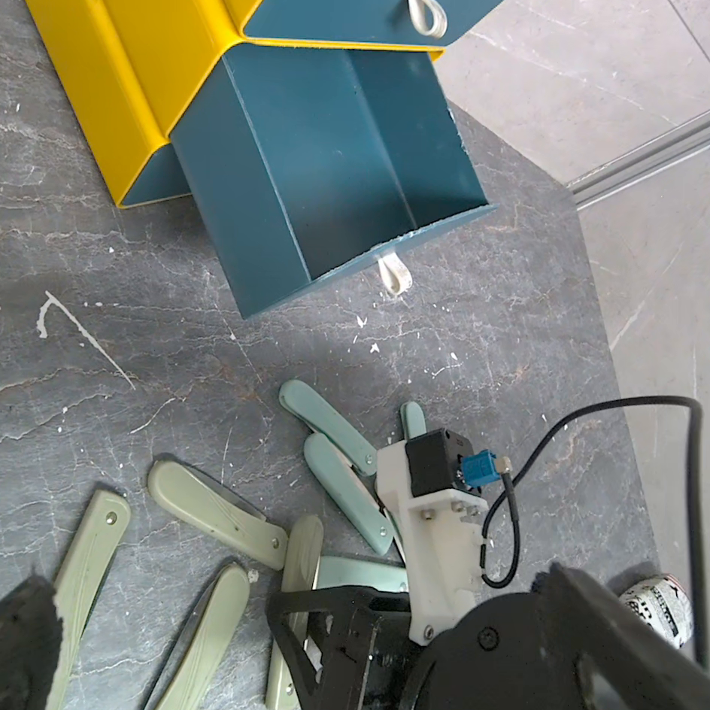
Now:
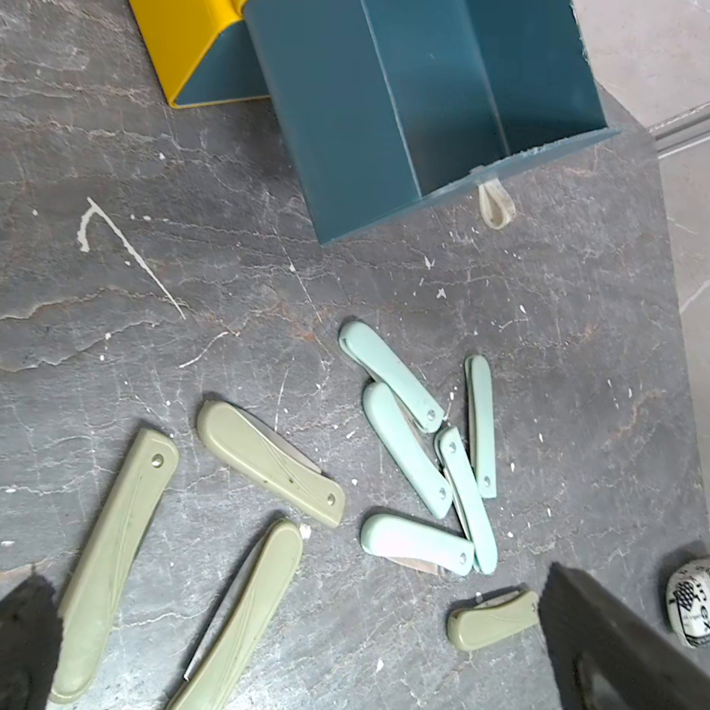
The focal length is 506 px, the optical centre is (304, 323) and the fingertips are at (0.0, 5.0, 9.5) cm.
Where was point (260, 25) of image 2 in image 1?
[183, 148]
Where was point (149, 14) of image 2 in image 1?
[96, 134]
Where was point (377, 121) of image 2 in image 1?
[271, 221]
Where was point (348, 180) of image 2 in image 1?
[256, 267]
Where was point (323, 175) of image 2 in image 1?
[238, 263]
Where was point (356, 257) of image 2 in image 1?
[292, 322]
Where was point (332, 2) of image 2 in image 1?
[234, 135]
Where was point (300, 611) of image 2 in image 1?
[251, 651]
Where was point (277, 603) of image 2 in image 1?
[228, 643]
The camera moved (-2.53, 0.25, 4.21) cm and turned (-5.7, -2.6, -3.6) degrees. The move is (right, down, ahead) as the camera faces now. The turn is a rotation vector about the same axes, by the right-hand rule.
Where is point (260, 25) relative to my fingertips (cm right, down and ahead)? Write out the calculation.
Same point in image 1: (183, 148)
Lens distortion: small, but non-square pixels can throw off triangulation
Estimated depth ≈ 20.0 cm
Right of the camera ≈ -1.7 cm
Down from the camera ≈ -11.0 cm
From the fingertips = (right, down, depth) − fingertips = (-1.7, -11.0, 20.0) − (0.0, 5.0, 9.5) = (-1.7, -16.0, 10.5) cm
If I closed now, would that point be between the fingertips? no
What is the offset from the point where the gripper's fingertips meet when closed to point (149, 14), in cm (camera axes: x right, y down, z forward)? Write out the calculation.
Same point in image 1: (96, 134)
Lens distortion: small, but non-square pixels can throw off triangulation
Estimated depth ≈ 24.9 cm
Right of the camera ≈ -7.6 cm
Down from the camera ≈ -14.2 cm
From the fingertips = (right, down, depth) − fingertips = (-7.6, -14.2, 24.9) − (0.0, 5.0, 9.5) = (-7.6, -19.2, 15.4) cm
If I closed now, would that point be between the fingertips? no
